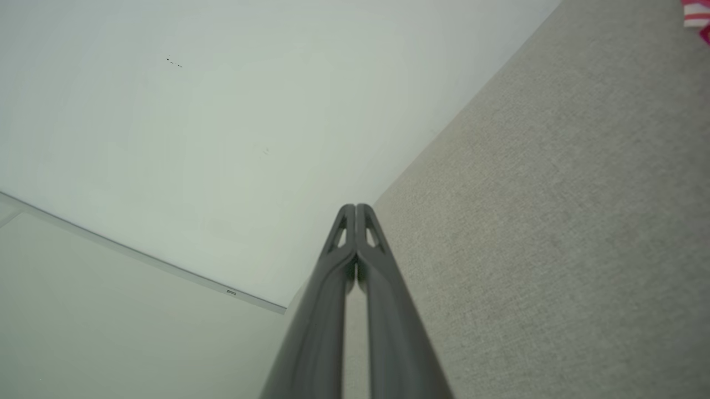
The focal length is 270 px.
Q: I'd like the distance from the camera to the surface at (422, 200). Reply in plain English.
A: It's 359 mm away.
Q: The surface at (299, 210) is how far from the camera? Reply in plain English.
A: Looks like 801 mm.
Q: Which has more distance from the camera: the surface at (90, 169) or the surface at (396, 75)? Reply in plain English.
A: That's the surface at (90, 169).
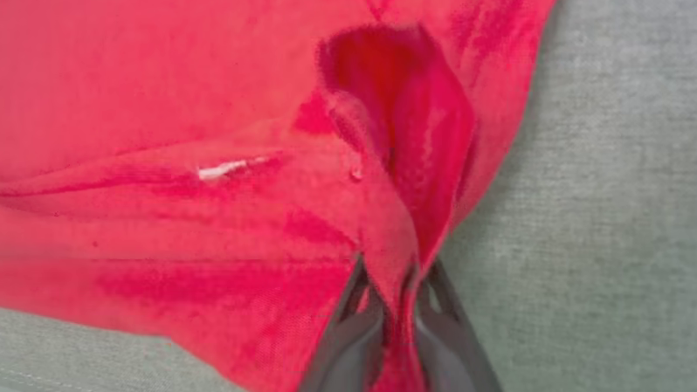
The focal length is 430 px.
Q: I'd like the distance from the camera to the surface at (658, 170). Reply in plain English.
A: It's 97 mm away.
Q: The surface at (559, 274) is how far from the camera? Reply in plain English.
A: Looks like 103 mm.
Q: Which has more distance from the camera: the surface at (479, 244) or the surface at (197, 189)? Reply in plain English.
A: That's the surface at (197, 189).
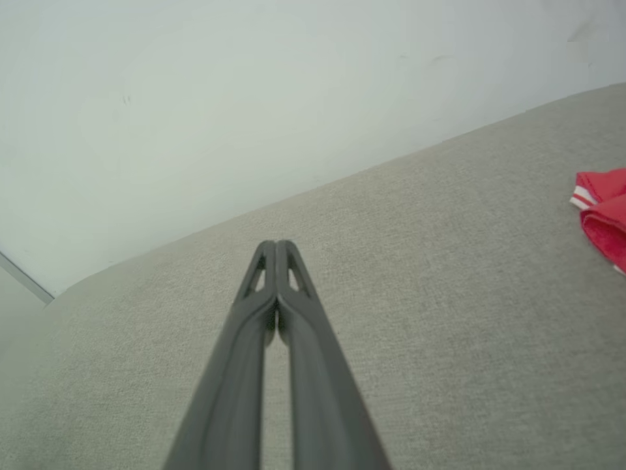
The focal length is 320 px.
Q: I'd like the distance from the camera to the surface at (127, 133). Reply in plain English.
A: It's 634 mm away.
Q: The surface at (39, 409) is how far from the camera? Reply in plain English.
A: Looks like 332 mm.
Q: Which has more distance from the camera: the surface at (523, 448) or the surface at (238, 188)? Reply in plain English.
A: That's the surface at (238, 188).
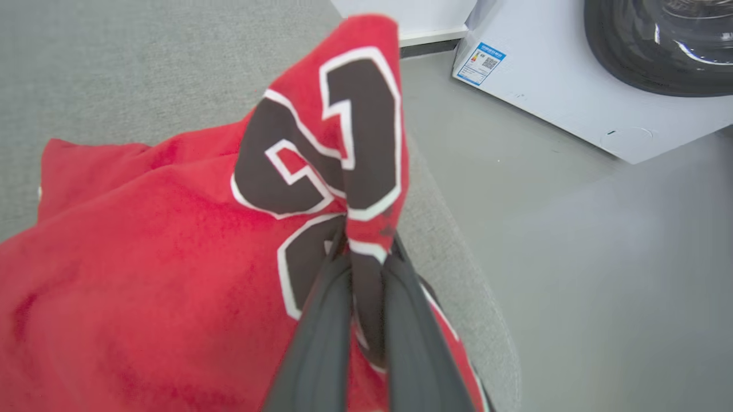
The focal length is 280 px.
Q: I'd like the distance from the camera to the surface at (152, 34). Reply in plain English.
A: It's 192 mm away.
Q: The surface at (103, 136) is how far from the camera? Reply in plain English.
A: Looks like 159 mm.
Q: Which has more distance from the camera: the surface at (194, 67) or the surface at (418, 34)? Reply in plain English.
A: That's the surface at (418, 34).
